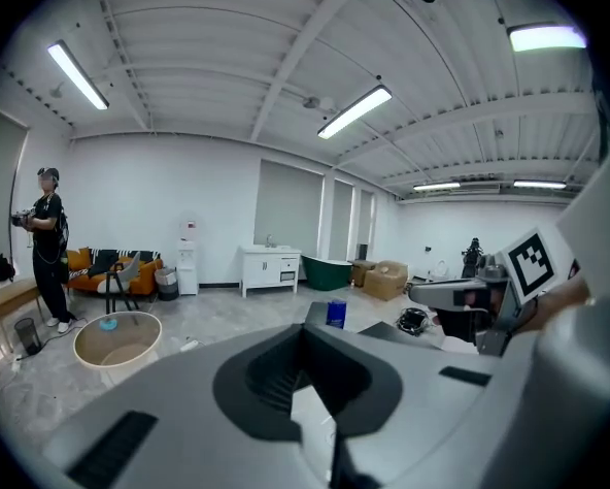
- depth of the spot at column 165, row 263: 6.2 feet
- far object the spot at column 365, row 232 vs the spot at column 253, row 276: the spot at column 365, row 232
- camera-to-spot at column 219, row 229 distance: 7.6 feet
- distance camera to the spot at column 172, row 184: 6.1 feet
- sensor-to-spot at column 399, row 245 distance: 15.6 feet
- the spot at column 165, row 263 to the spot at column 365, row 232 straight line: 14.7 feet
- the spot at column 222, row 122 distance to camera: 6.2 feet
